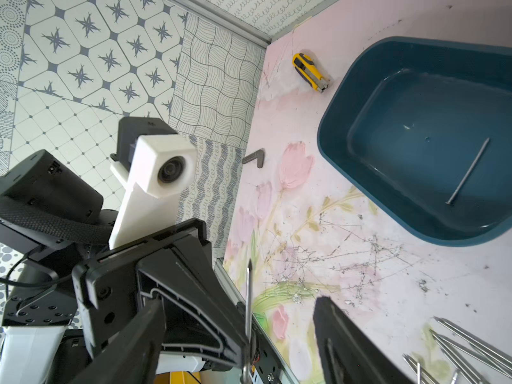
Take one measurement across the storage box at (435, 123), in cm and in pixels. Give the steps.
True size ≈ 19.2 cm
Edge pixels: (424, 240), (444, 41)
Apparent size = √((444 - 424)² + (240 - 41)²) = 200 px
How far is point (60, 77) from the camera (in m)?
0.523
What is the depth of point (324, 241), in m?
0.401
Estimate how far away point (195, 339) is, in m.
0.135
